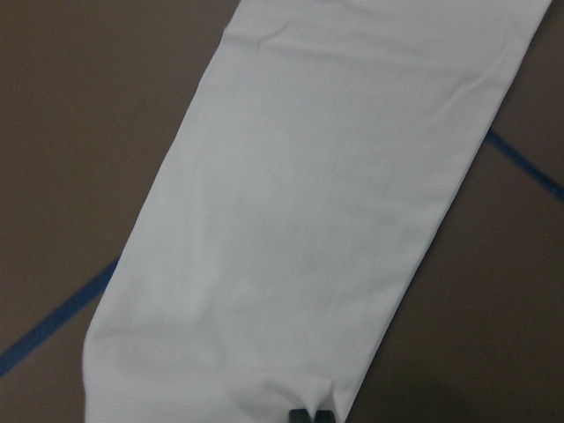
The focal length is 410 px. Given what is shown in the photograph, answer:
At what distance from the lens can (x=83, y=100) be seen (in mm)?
294

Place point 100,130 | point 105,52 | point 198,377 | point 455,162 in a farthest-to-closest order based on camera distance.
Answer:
point 105,52 → point 100,130 → point 455,162 → point 198,377

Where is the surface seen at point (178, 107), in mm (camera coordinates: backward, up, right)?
(-289, 75, -73)

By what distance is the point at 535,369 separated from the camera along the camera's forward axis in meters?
0.211

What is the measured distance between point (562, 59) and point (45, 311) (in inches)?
14.98

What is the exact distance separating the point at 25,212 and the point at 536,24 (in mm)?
378

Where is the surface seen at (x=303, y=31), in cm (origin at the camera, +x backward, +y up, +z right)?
(-30.0, 13.4, 1.5)

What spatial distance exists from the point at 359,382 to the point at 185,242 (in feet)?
0.409

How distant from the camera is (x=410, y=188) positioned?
0.834ft

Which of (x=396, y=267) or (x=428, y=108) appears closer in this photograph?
(x=396, y=267)

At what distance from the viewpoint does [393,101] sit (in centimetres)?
27.7

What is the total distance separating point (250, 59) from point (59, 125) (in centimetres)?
14.3

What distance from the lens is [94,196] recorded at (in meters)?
0.265

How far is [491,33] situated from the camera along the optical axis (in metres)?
0.295

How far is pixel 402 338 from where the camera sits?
221 mm

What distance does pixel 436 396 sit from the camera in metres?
0.209

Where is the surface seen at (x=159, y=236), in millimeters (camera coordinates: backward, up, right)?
(-248, -14, -74)

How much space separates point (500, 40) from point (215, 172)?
0.224 m

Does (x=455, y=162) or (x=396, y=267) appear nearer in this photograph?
(x=396, y=267)

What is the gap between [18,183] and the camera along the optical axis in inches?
10.66

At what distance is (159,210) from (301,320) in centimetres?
11.1

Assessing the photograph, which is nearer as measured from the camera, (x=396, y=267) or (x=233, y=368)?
(x=233, y=368)

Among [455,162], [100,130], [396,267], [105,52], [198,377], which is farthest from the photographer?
[105,52]
